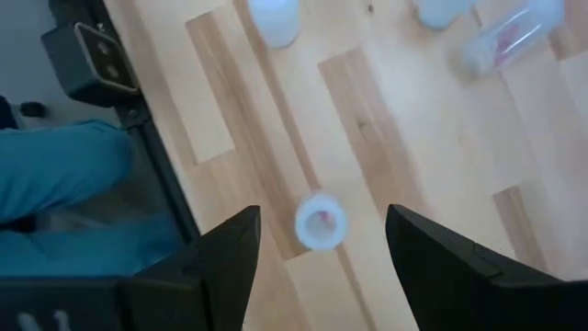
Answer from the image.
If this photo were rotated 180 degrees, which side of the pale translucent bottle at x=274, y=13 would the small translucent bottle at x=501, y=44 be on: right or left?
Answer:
left
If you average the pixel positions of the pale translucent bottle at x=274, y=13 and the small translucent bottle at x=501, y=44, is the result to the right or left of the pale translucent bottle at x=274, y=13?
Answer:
right
